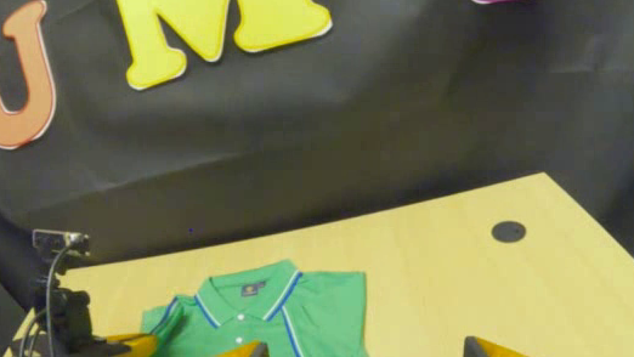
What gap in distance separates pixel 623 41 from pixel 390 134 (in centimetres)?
50.1

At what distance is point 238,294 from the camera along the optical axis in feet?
1.95

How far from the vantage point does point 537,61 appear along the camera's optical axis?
569mm

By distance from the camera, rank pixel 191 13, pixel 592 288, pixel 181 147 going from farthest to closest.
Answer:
pixel 181 147 > pixel 191 13 > pixel 592 288

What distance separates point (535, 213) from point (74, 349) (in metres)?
0.69

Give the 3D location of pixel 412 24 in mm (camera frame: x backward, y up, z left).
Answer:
(-556, 275, -143)

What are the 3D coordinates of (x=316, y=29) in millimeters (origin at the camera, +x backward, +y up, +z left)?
(-571, 263, 6)

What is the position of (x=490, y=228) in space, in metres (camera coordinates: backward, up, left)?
(-0.579, -0.092, -0.277)

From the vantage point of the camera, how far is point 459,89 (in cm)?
60.7

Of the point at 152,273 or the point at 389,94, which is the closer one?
the point at 389,94

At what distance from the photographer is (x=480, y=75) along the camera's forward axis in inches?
23.30

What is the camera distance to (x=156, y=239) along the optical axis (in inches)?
29.70

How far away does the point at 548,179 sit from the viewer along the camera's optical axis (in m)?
0.66

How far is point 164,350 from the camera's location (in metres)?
0.50

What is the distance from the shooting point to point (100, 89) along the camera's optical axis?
0.61m

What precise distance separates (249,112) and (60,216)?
507 millimetres

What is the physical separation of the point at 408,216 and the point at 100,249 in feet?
2.18

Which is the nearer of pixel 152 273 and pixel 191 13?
pixel 191 13

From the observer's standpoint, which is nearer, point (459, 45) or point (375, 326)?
point (375, 326)

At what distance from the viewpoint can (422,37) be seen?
565mm

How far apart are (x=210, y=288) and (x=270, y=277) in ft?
0.34

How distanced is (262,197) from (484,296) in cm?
42.9

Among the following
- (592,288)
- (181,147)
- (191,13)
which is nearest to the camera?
(592,288)
